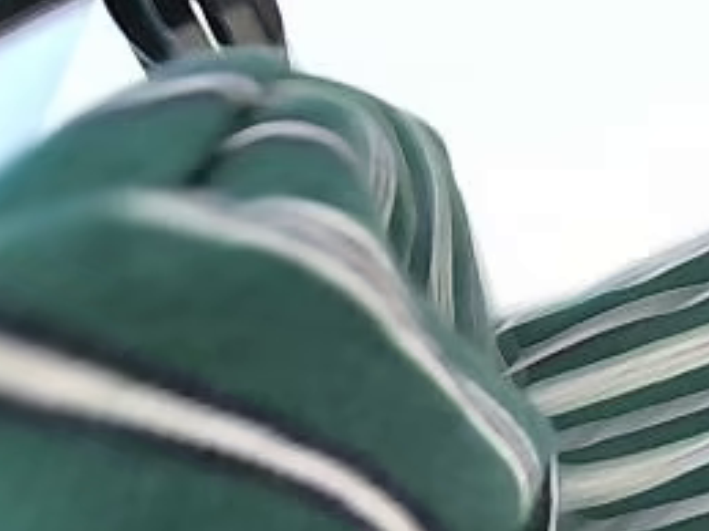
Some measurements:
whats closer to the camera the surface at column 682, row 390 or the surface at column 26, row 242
surface at column 26, row 242

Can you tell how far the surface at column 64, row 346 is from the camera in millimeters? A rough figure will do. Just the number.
68

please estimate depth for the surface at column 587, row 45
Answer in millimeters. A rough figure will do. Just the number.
431

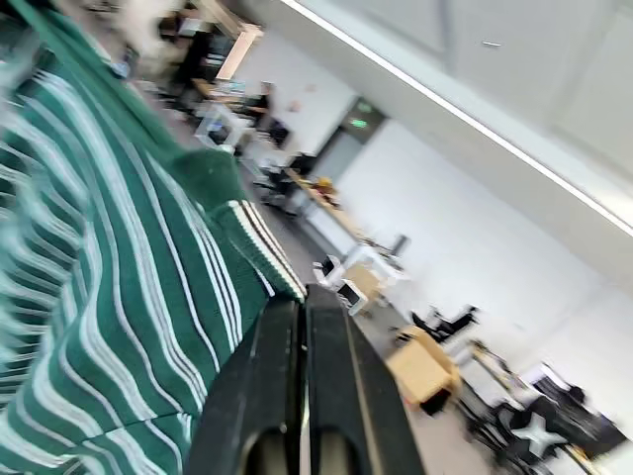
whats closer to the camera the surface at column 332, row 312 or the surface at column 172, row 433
surface at column 332, row 312

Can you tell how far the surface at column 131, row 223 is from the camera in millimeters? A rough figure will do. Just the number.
134

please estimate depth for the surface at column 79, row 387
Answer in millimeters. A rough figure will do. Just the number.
153

